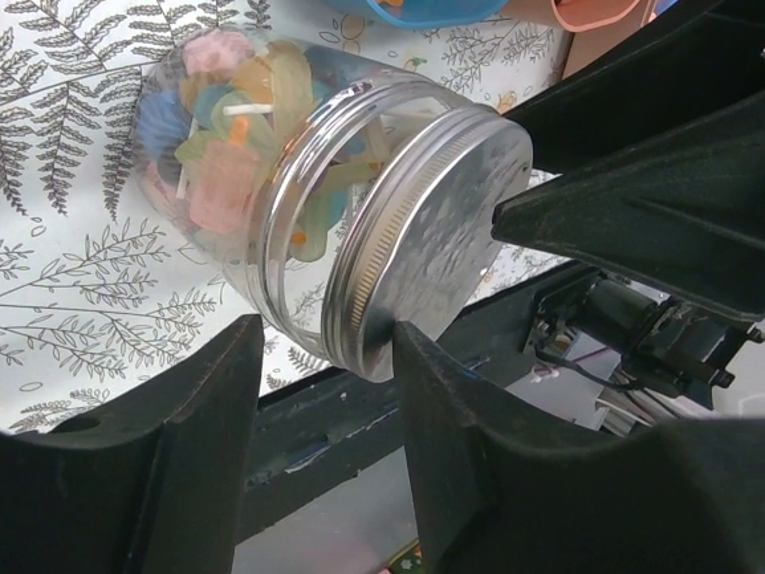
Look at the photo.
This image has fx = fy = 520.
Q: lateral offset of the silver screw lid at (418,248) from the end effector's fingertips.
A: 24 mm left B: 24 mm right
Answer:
B
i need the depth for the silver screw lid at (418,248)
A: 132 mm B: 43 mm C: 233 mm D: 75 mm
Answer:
A
